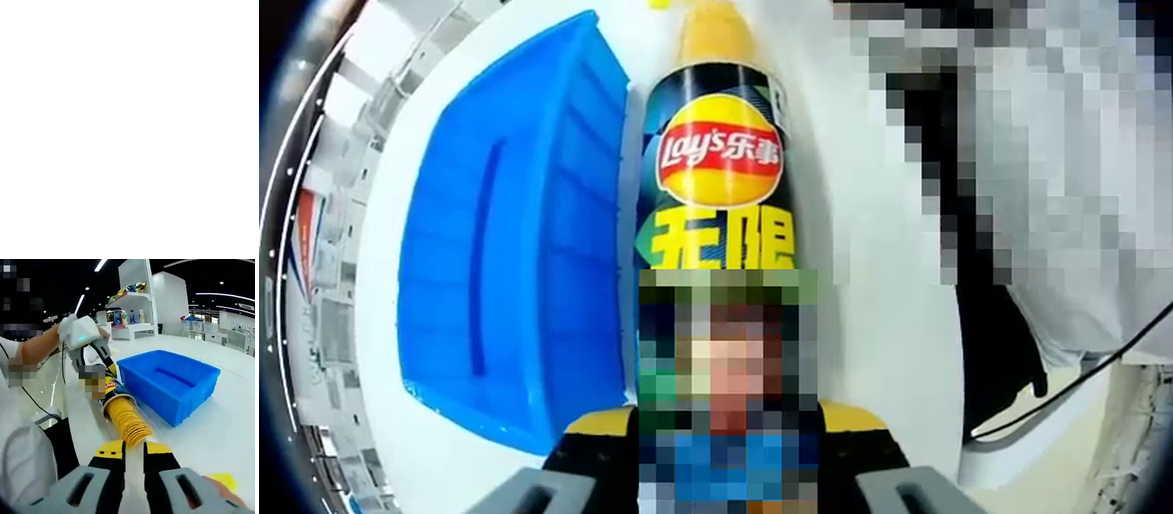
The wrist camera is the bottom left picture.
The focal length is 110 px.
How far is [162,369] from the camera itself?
1.230 ft

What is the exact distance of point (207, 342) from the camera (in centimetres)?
81.3

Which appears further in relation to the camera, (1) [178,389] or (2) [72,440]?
(1) [178,389]

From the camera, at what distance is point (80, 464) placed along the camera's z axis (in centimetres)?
14.3

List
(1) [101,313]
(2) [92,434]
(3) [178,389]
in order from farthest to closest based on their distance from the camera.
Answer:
(1) [101,313] > (3) [178,389] > (2) [92,434]

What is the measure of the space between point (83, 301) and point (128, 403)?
18.644ft

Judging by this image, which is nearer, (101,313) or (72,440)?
(72,440)

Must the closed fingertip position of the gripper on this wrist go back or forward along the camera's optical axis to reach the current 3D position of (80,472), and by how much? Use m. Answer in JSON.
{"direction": "back", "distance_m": 0.076}

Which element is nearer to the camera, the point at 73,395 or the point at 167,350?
the point at 73,395

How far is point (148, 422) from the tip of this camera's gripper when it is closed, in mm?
85

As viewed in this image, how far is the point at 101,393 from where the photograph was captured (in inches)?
8.02

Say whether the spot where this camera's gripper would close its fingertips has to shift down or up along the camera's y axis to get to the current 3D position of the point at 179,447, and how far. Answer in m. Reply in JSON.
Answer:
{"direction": "down", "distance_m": 0.044}

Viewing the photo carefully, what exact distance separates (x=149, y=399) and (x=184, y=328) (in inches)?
105.39

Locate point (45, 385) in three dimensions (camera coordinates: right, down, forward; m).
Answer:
(-2.379, -0.026, 2.598)

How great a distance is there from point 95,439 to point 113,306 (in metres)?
1.658

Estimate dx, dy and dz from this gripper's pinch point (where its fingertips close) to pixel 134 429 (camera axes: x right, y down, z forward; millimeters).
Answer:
(-12, 0, 12)

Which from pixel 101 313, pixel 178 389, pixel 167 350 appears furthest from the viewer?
pixel 101 313

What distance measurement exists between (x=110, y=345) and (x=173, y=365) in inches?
31.33

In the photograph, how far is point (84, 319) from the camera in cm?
18.6

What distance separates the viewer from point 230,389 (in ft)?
0.756

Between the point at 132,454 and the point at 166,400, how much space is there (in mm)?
105

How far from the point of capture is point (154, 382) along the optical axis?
0.616ft

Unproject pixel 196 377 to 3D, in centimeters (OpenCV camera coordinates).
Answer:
(18.6, -2.4, 26.0)

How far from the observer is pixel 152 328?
1141 mm

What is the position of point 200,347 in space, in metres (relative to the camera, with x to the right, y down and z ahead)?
(0.509, -0.281, 0.638)

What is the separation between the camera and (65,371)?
56.9cm

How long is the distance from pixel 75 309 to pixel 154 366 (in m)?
6.224
